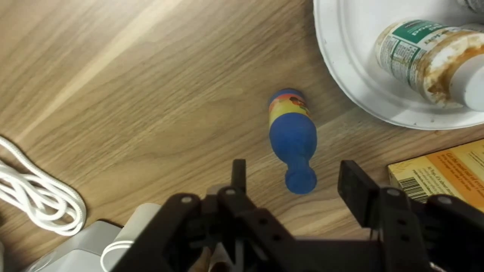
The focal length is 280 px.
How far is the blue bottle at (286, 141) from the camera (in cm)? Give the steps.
Real span: about 3.0 cm
Edges: (270, 141), (317, 141)
Span in the image = 317 - 270 = 47 px
Distance from the camera = focal length * real span / span in the image = 280 * 3.0 / 47 = 17.9 cm
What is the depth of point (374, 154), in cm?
26.5
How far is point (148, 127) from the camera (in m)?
0.265
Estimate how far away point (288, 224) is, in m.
0.318
